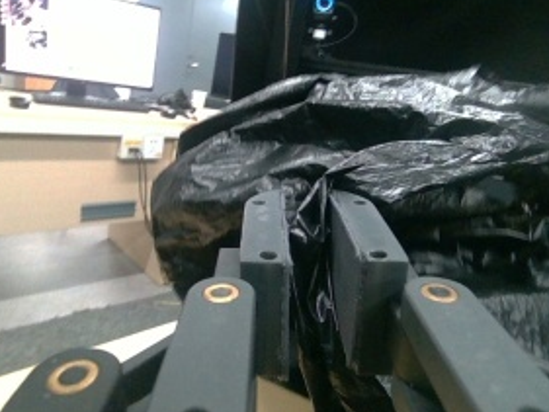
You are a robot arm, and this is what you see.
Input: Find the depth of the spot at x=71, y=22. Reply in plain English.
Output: I'd say 5.3 ft.
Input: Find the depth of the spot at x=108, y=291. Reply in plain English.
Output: I'd say 5.7 ft.
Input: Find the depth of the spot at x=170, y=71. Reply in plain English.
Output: I'd say 13.7 ft.
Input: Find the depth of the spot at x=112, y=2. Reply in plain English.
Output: I'd say 5.6 ft.
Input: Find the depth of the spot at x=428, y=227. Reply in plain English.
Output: I'd say 0.4 ft.
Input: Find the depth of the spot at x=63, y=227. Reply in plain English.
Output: I'd say 5.0 ft.
